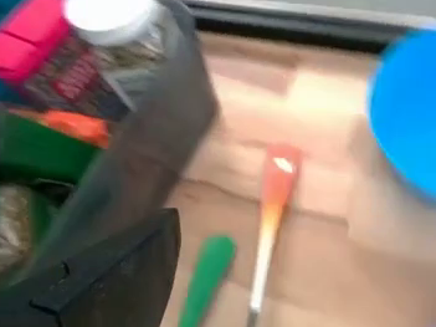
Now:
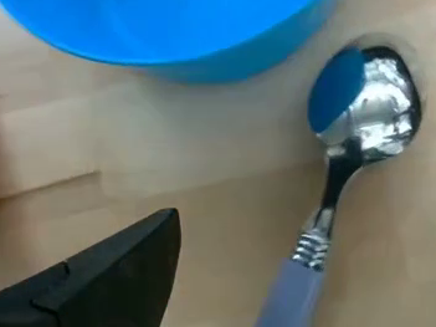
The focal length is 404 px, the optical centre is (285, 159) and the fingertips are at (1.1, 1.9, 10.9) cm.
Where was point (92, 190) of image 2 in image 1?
[342, 230]
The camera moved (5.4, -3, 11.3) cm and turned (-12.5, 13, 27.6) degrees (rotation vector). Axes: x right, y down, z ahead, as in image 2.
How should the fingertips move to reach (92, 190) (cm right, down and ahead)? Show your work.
In image 1: (342, 230)
Lens distortion: small
Without the rotation = (342, 230) rotated by (12.5, -13, -27.6) degrees = (258, 132)
Parallax in x = 258 - 92 = 166 px
Pixels from centre = 258 - 285 = -27 px
Depth = (focal length * move right - pixels from centre * move ahead) / parallax = (404 * 5.4 - (-27) * 11.3) / 166 = (2181.6 - (-305.1)) / 166 = 2486.7 / 166 = 15.0 cm
Right of the camera = (x - centre x) * depth / focal length = (92 - 285) * 15.0 / 404 = -7.2 cm
Down from the camera = (y - centre y) * depth / focal length = (190 - 159) * 15.0 / 404 = 1.2 cm
Offset = (right, down, depth) - fingertips = (-7.2, 1.2, 15.0) - (1.1, 1.9, 10.9) = (-8.3, -0.7, 4.1) cm
Between the fingers? no
